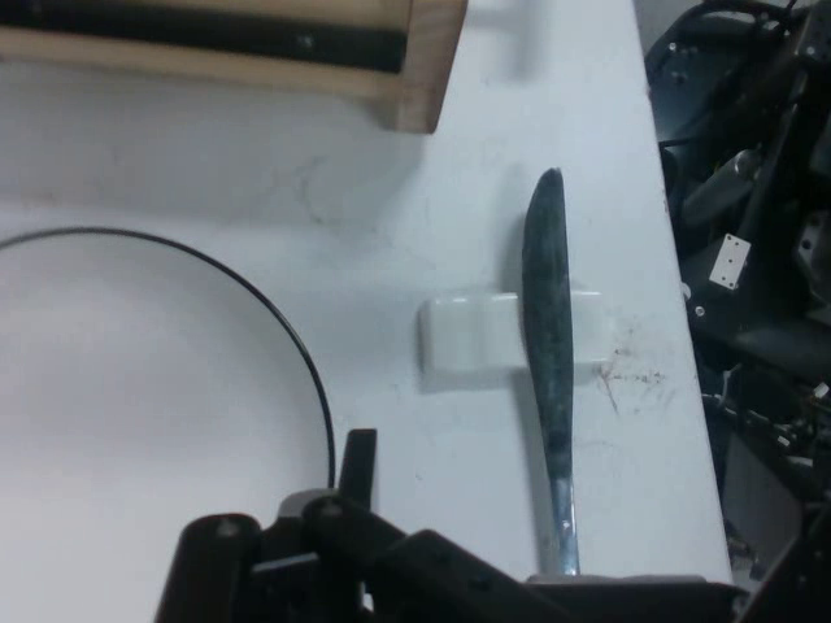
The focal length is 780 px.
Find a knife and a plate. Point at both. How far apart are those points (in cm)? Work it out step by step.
Knife: at (548, 338), depth: about 29.7 cm
Plate: at (131, 430), depth: about 29.7 cm
Offset in the image plane: about 16.1 cm
Depth offset = 29.7 - 29.7 = 0.0 cm
Distance = sqrt(offset in the image plane^2 + depth offset^2) = sqrt(16.1^2 + 0.0^2) = 16.1 cm
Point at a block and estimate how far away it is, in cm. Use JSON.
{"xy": [461, 335], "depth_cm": 29.9}
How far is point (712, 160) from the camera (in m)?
0.706
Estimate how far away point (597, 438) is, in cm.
30.9
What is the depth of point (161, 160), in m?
0.321
